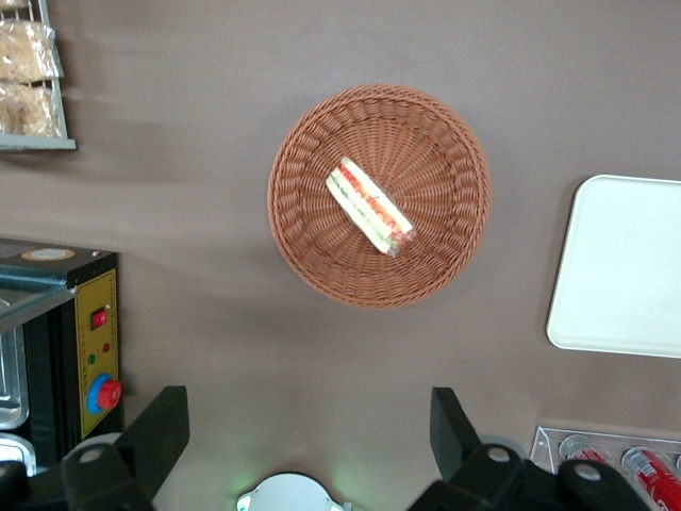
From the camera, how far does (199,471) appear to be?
0.717 metres

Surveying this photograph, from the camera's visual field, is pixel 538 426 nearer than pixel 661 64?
No

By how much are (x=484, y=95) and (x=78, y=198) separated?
602 millimetres

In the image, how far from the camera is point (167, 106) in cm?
57.3

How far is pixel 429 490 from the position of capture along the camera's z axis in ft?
0.277

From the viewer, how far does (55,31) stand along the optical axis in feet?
1.814

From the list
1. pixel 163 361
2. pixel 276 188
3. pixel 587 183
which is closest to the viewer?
pixel 276 188

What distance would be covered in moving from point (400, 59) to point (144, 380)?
632 mm

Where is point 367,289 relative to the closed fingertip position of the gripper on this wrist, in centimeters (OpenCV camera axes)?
(4.7, -1.2, 43.1)

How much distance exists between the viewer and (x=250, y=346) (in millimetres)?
658

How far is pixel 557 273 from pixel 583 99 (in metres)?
0.245

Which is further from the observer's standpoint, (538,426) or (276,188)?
(538,426)

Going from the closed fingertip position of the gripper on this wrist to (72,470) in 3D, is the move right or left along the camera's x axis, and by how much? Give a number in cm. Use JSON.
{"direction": "left", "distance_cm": 5.3}

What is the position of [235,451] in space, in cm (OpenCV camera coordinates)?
(-18.5, 32.8, 70.6)

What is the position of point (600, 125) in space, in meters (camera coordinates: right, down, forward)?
(0.354, -0.187, 0.564)

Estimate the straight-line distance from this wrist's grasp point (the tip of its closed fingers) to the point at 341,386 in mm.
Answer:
530

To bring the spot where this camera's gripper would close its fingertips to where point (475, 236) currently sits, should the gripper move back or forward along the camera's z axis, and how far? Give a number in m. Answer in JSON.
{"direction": "forward", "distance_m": 0.387}

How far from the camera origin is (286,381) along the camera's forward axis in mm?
671

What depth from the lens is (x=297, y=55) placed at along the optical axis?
55.3 centimetres

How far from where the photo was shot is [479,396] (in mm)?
669

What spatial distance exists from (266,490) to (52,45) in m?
0.722

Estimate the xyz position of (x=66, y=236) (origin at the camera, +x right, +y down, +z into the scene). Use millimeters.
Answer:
(-420, -37, 622)

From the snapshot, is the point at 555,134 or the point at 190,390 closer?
the point at 555,134

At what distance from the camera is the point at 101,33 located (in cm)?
55.3

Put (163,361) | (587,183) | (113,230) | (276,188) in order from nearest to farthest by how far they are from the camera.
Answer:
(276,188), (587,183), (113,230), (163,361)

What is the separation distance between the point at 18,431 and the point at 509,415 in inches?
28.43

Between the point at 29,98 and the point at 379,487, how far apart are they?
2.598 ft
